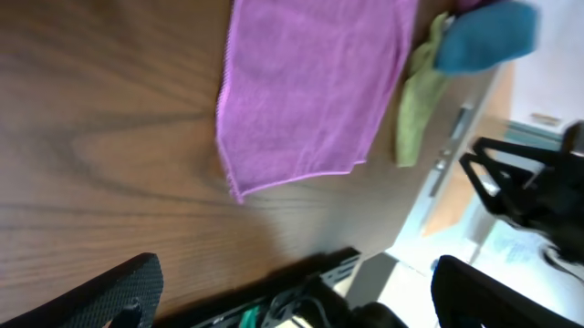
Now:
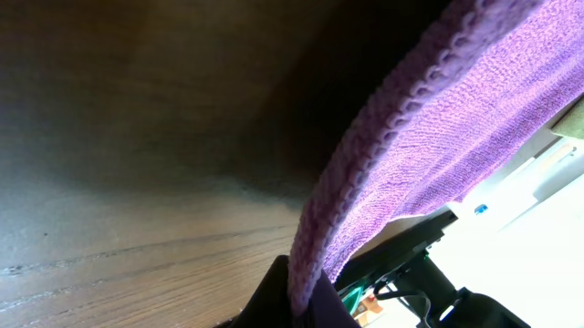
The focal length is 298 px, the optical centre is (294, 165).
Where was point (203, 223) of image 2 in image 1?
[36, 193]
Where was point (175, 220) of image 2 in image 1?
[15, 185]
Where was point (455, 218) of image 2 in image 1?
[358, 253]
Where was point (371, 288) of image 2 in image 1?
[272, 318]
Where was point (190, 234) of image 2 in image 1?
[29, 200]
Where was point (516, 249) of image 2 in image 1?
hidden
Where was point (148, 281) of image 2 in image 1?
[3, 238]
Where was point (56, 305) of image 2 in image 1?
out of view
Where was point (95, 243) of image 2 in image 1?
out of view
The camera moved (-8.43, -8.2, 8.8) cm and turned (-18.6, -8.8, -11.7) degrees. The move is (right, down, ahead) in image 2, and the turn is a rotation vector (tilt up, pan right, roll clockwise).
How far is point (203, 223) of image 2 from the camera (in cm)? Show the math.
In image 1: (36, 193)
Lens distortion: small
Corrected for the turn = (36, 193) rotated by (18.6, 8.8, 11.7) degrees = (106, 52)
Parallax in y = 52 - 223 = -171 px
Pixels from centre = 52 - 165 = -113 px
Depth = (focal length * move down - pixels from centre * move ahead) / parallax = (298 * (-8.2) - (-113) * 8.8) / (-171) = (-2443.6 - (-994.4)) / (-171) = -1449.2 / (-171) = 8.5 cm
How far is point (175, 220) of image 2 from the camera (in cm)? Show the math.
In image 1: (15, 185)
Lens distortion: small
Corrected for the turn = (15, 185) rotated by (18.6, 8.8, 11.7) degrees = (89, 40)
Parallax in y = 40 - 220 = -180 px
Pixels from centre = 40 - 165 = -125 px
Depth = (focal length * move down - pixels from centre * move ahead) / parallax = (298 * (-8.2) - (-125) * 8.8) / (-180) = (-2443.6 - (-1100)) / (-180) = -1343.6 / (-180) = 7.5 cm
